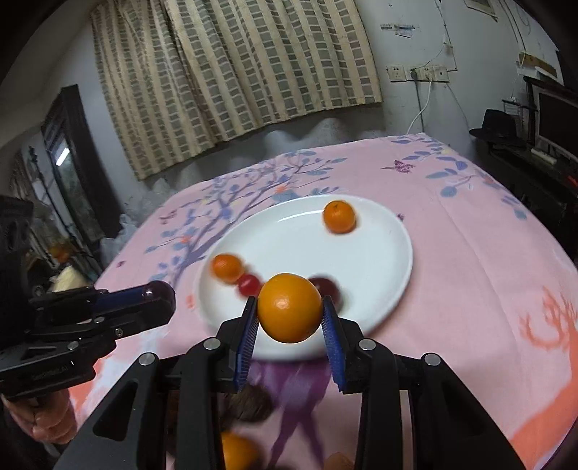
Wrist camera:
Query: How wide is the orange near [289, 309], so I know how far to open the claw (cm)?
Result: 3.3
Query: quick check: the dark fruit near [326, 286] or the white oval plate near [370, 261] closer to cam?
Result: dark fruit
Query: The dark fruit near [326, 286] is how far from the white oval plate near [370, 261] (cm)?
Result: 8.1
Query: Distance from the orange near [289, 309] to the red cherry tomato near [249, 286] (cm)?
Result: 13.8
